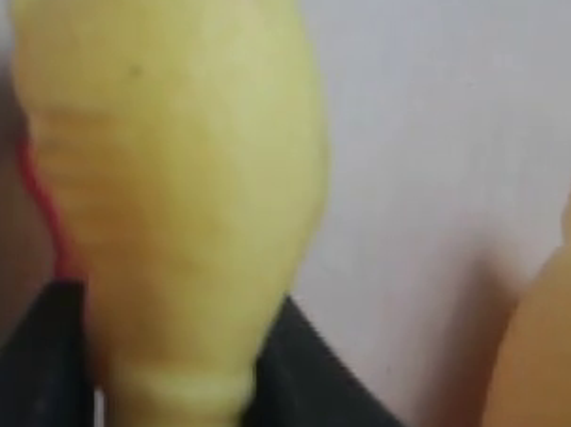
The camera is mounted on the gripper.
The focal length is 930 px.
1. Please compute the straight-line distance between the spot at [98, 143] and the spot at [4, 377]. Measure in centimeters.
2.5 cm
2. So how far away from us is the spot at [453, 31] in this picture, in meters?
The spot at [453, 31] sits about 0.197 m away.
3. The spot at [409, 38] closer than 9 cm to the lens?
No
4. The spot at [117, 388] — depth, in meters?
0.092 m, roughly.
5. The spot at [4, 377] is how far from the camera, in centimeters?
I'd say 9.1 cm.
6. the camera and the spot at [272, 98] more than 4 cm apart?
Yes
